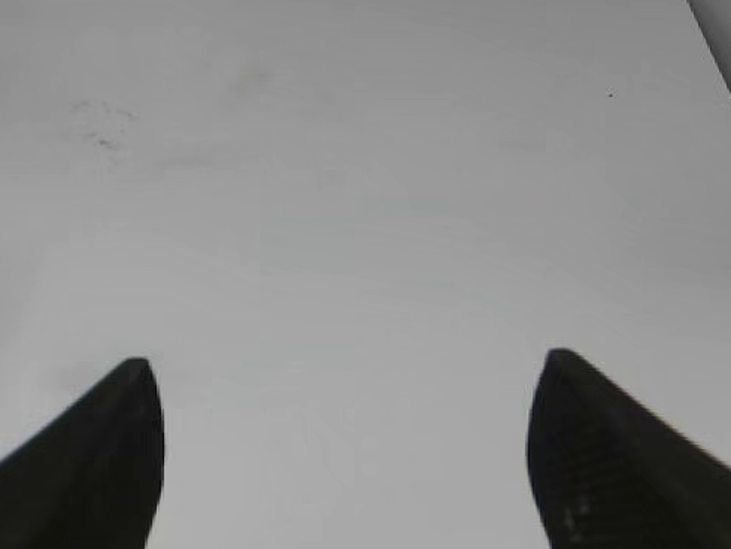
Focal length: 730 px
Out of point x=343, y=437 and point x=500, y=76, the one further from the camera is point x=500, y=76.
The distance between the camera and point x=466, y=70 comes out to 491 mm.
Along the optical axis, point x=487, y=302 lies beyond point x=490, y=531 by 68 mm.
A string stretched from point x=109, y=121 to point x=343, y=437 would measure 246 mm.
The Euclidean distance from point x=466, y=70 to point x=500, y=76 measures 23 mm.
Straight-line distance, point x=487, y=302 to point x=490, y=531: 117 mm.
